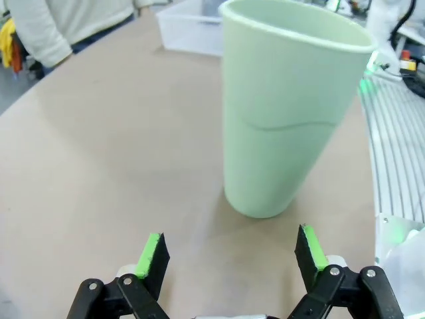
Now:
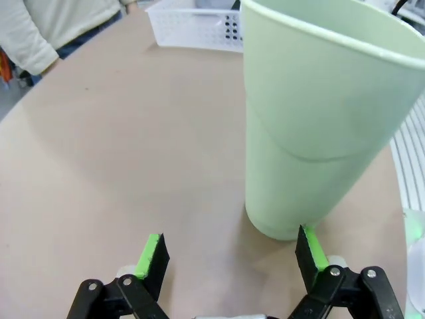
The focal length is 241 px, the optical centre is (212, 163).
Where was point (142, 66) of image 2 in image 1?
[148, 66]
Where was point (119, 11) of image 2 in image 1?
[132, 14]
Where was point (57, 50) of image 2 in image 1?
[71, 45]
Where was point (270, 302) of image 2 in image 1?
[238, 272]
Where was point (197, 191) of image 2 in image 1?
[184, 172]
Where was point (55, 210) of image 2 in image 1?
[57, 181]
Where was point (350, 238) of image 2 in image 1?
[320, 225]
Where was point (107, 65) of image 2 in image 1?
[117, 62]
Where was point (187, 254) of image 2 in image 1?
[169, 223]
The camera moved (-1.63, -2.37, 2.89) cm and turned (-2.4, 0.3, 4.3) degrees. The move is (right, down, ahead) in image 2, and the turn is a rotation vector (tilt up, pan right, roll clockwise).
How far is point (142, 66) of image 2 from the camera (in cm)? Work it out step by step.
Match in image 1: (148, 66)
Lens distortion: too large to triangulate
Depth by eye ≈ 35.5 cm
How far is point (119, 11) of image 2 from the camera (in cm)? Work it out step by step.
Match in image 1: (132, 14)
Lens distortion: too large to triangulate
Depth by eye ≈ 61.3 cm
